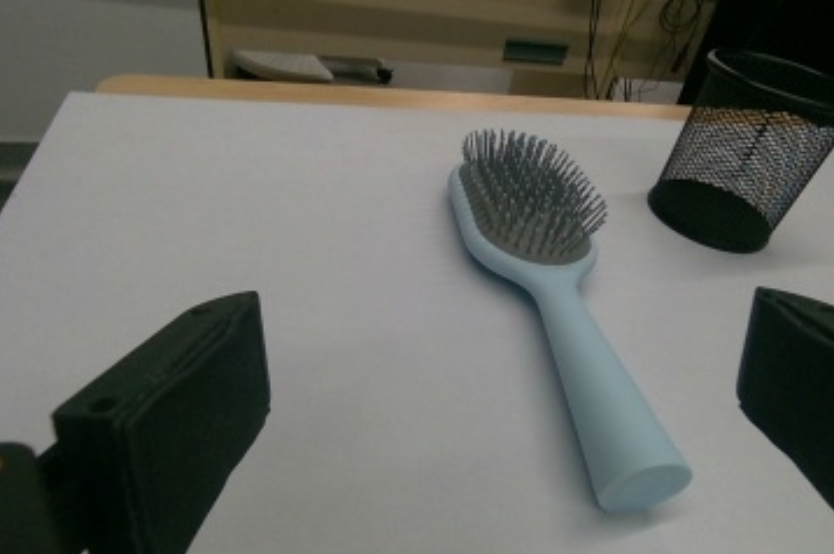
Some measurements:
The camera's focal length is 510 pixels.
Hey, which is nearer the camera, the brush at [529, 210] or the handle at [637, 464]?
handle
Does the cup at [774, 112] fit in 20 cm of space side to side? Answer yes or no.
yes
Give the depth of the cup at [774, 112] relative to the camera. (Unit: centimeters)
26.6
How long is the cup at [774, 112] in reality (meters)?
0.127
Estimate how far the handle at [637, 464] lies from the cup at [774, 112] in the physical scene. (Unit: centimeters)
21.4
